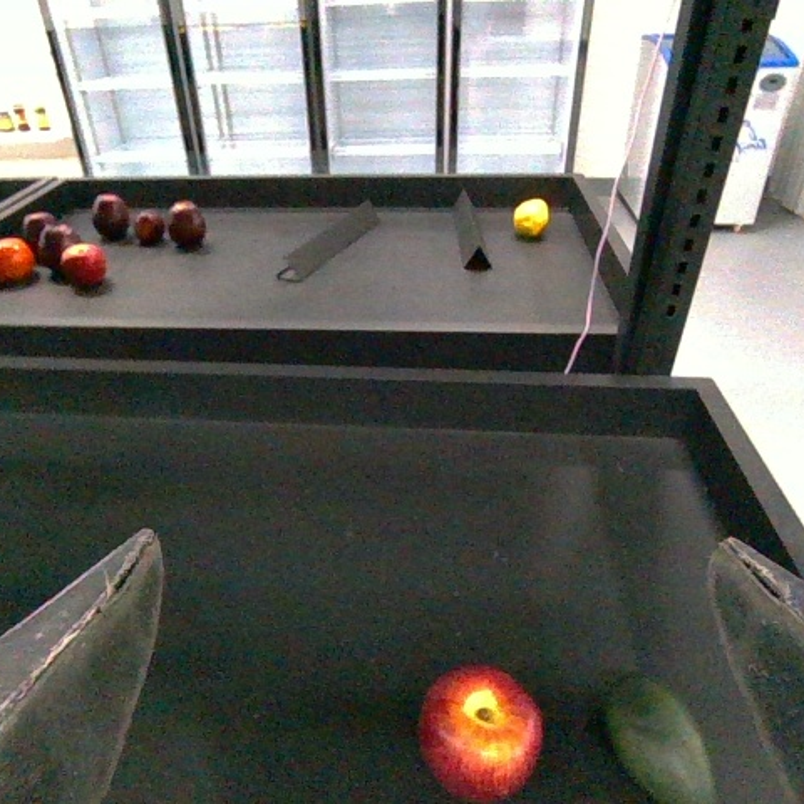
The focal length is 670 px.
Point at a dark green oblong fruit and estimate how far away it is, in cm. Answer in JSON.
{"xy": [655, 737], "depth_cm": 43.2}
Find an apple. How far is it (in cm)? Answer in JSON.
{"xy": [479, 734], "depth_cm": 41.8}
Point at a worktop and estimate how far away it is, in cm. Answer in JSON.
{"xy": [347, 555], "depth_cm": 63.7}
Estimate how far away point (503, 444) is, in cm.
77.9
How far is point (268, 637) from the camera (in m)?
0.559
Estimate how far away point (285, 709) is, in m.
0.503
